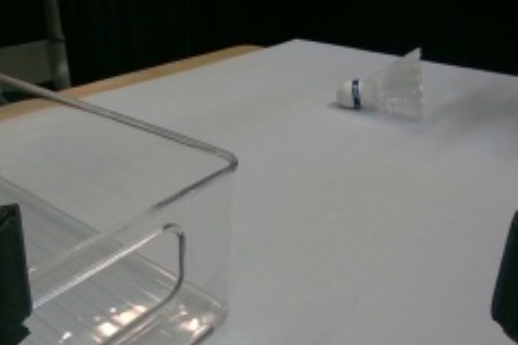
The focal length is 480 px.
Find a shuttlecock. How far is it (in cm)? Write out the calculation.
Location: (387, 92)
Opposite edges: (344, 84), (420, 84)
Size in the image = 420 - 344 = 76 px
Actual size ≈ 6.9 cm
Depth = focal length · actual size / size in the image = 480 · 6.9 / 76 = 43.6 cm
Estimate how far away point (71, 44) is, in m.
1.60
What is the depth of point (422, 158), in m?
0.37
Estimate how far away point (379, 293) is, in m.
0.23
